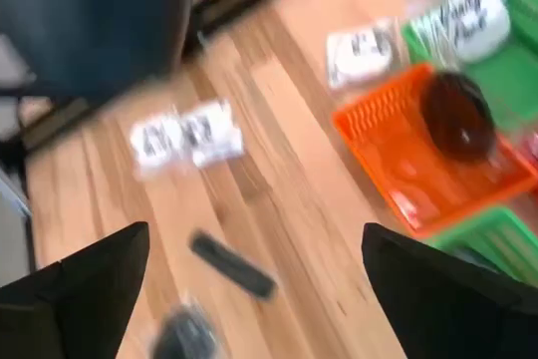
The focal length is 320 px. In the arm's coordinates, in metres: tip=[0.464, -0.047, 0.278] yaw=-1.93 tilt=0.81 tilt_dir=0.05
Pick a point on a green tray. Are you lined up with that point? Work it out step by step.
Green tray: at (494, 233)
Going straight down, the gripper lands at: (333, 283)
Offset right in the picture ≈ 0.152 m
Offset up in the picture ≈ 0.040 m
Picture right, in the arm's axes = (cos(yaw), sin(yaw)) = (cos(-1.93), sin(-1.93)) = (-0.352, -0.936)
Picture up, in the arm's axes = (-sin(yaw), cos(yaw)) = (0.936, -0.352)
Move = offset right · picture right + offset up · picture up = 0.152 · (-0.352, -0.936) + 0.040 · (0.936, -0.352) = (-0.016, -0.156) m
Target = tip + move = (0.464, -0.047) + (-0.016, -0.156) = (0.448, -0.203) m
Distance to move = √((-0.016)² + (-0.156)²) = 0.157 m
Lined up (within 0.02 m)? 0.157 ≥ 0.02, so no
